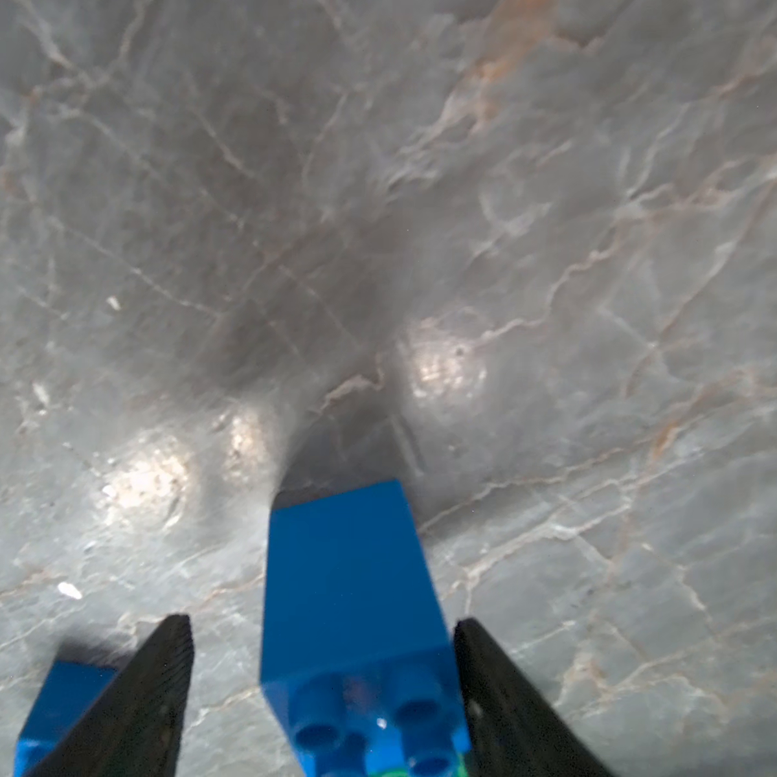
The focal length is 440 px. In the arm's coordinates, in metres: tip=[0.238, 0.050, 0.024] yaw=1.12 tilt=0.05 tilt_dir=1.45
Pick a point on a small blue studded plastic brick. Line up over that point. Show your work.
Small blue studded plastic brick: at (357, 654)
Going straight down, the gripper lands at: (327, 564)
Error right in the picture ≈ 0.003 m
Error up in the picture ≈ 0.021 m (measured parallel to the ground, though from here the point appears below the landing spot)
Picture right, in the arm's axes = (cos(yaw), sin(yaw)) = (cos(1.12), sin(1.12)) = (0.436, 0.900)
Picture up, in the arm's axes = (-sin(yaw), cos(yaw)) = (-0.900, 0.436)
Move = error right × picture right + error up × picture up = 0.003 × (0.436, 0.900) + 0.021 × (-0.900, 0.436) = (-0.018, 0.012) m
Target = tip + move = (0.238, 0.050) + (-0.018, 0.012) = (0.220, 0.062) m
Distance to move = √((-0.018)² + 0.012²) = 0.022 m
Lined up before moving (within 0.02 m)? 0.022 ≥ 0.02, so no
